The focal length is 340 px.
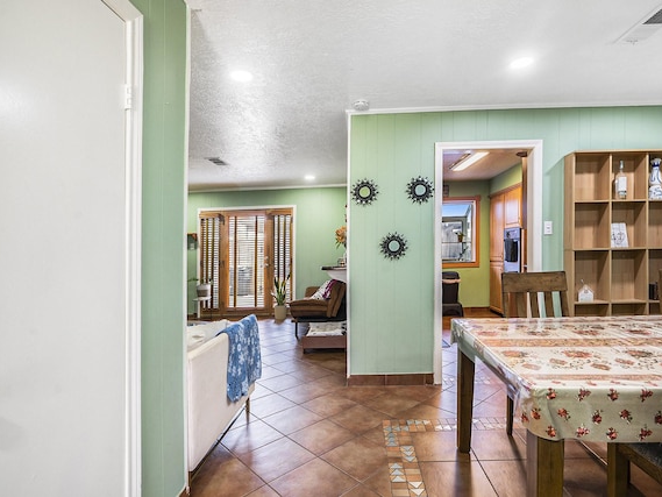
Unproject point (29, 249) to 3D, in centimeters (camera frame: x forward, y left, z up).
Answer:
(94, 80, 0)

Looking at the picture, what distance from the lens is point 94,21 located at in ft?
3.81

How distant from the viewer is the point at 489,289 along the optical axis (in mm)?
6374

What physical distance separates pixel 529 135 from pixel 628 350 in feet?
7.54

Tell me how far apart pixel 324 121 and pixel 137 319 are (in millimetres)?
2700

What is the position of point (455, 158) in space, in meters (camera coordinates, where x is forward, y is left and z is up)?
(5.10, -1.88, 1.35)

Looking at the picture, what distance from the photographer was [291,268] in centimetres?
693

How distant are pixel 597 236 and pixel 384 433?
98.7 inches

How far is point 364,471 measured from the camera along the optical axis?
1881 millimetres

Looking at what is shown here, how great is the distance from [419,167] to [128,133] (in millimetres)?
2458

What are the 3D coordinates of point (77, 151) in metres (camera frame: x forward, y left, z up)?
(1.09, 0.78, 0.30)

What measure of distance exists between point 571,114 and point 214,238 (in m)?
6.24

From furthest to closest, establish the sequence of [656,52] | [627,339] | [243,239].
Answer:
[243,239], [656,52], [627,339]

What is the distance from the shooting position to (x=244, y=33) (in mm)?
2048

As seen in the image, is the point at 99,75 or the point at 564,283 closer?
the point at 99,75

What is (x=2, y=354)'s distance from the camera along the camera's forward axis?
0.86 meters

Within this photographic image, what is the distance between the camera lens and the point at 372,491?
5.65ft

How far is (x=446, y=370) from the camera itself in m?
3.47

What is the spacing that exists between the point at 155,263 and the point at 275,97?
195cm

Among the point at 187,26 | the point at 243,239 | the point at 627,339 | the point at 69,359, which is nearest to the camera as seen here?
the point at 69,359

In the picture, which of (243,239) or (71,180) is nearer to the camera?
(71,180)

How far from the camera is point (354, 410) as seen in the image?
266cm
